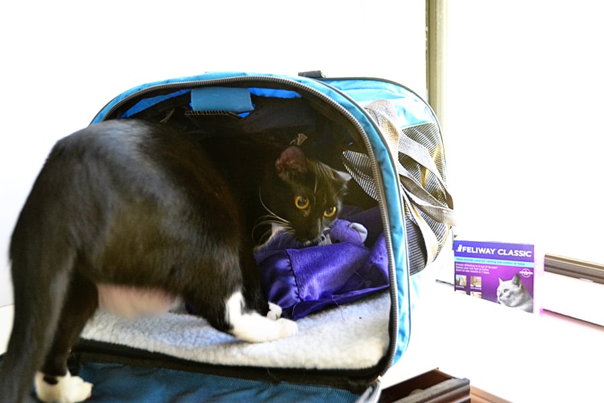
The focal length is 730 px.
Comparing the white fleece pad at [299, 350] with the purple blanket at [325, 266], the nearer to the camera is the white fleece pad.
